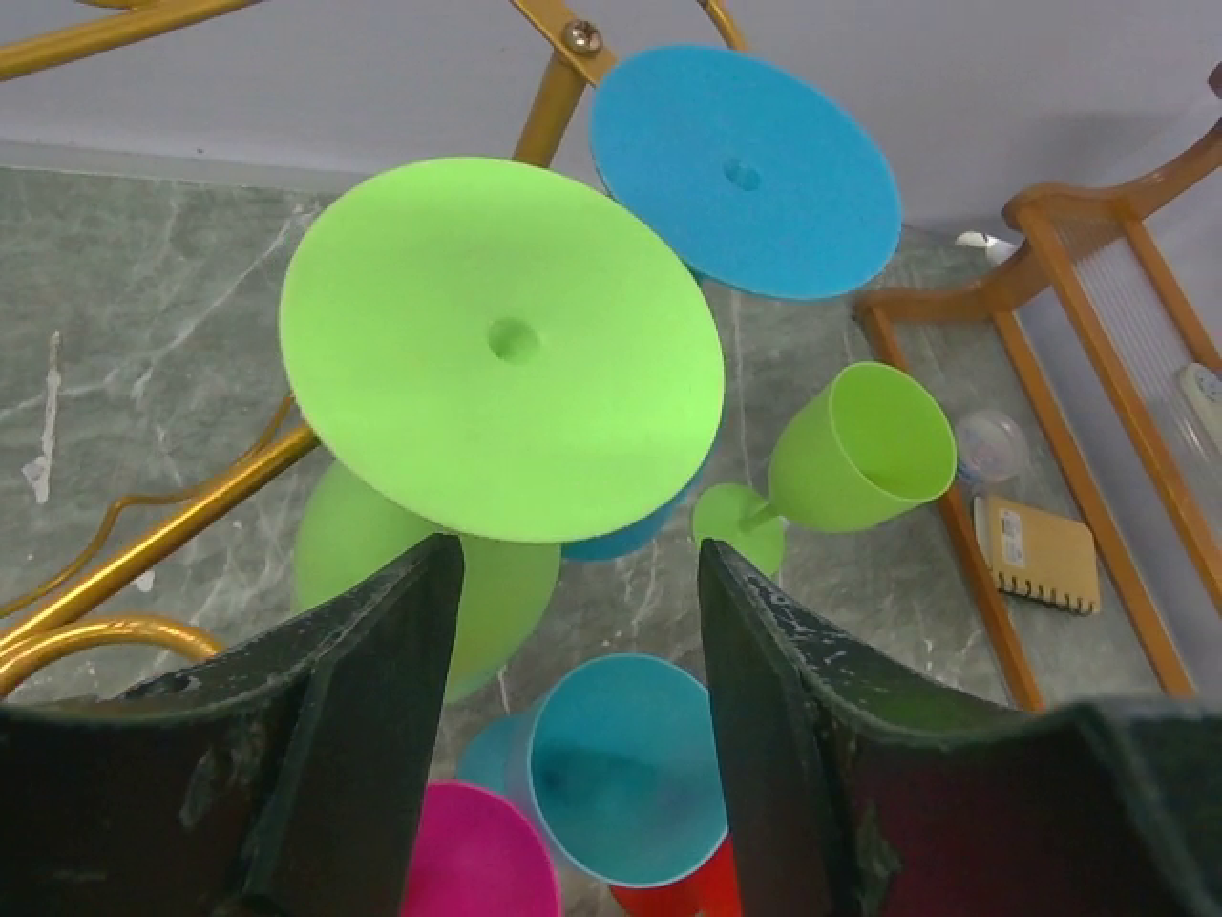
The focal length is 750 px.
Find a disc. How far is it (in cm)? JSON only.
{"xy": [503, 348], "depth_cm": 12.5}
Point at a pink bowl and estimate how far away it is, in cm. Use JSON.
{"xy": [482, 860], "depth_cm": 29.7}
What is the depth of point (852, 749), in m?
0.064
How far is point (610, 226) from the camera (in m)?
0.139
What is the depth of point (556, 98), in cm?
17.5
